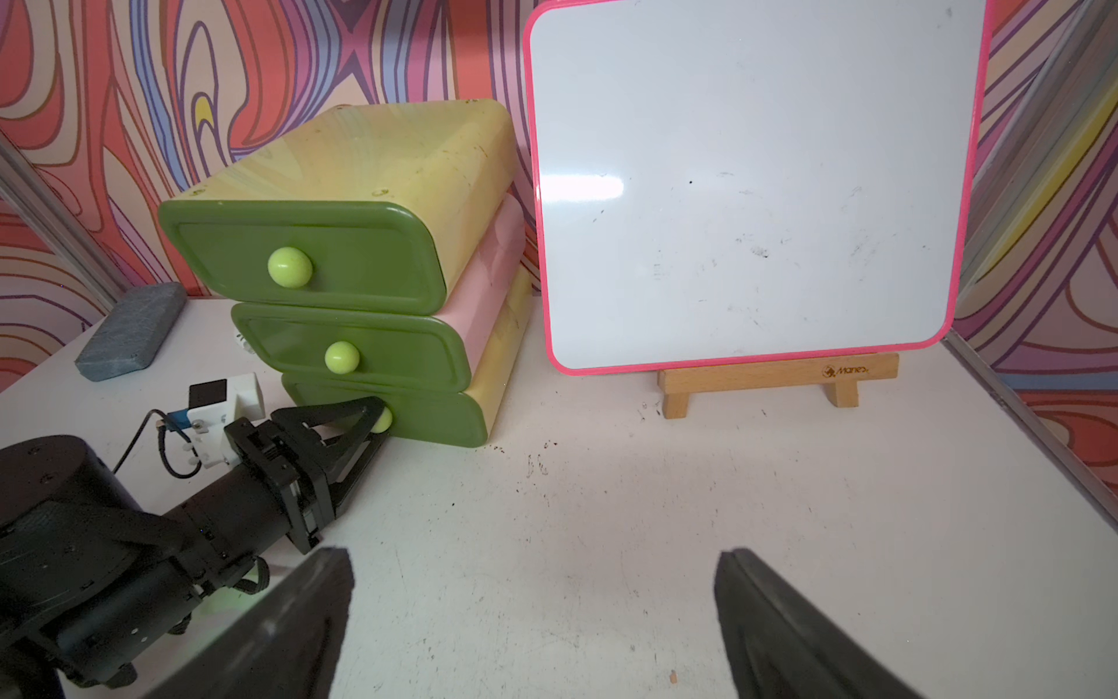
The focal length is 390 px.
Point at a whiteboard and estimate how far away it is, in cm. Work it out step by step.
Location: (754, 137)
Opposite edges: (535, 186), (969, 186)
Apparent size = 969 - 535 = 434 px
Actual size ≈ 34.9 cm
Distance from the camera = focal length × actual size / apparent size = 390 × 34.9 / 434 = 31.4 cm
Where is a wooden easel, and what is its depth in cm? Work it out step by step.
Location: (836, 372)
Opposite edges: (664, 394), (893, 378)
Apparent size = √((893 - 664)² + (394 - 378)²) = 230 px
Actual size ≈ 19.1 cm
Distance from the camera = focal length × actual size / apparent size = 390 × 19.1 / 230 = 32.4 cm
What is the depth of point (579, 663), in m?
0.252
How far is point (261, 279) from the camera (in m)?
0.271
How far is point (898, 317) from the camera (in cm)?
33.7
